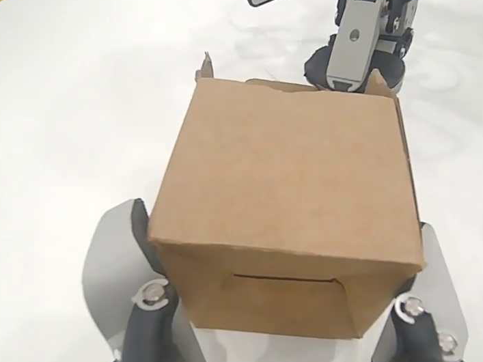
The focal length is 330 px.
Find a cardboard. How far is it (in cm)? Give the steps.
Pixel: (284, 223)
Edges: (160, 187), (417, 212)
Span in pixels = sqrt((417 - 160)**2 + (212 - 187)**2) = 258 px
True span ~ 8.1 cm
Distance = focal length * true span / span in pixels = 330 * 8.1 / 258 = 10.4 cm
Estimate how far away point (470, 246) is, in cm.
20.3
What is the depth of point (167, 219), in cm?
9.6
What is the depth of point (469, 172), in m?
0.24
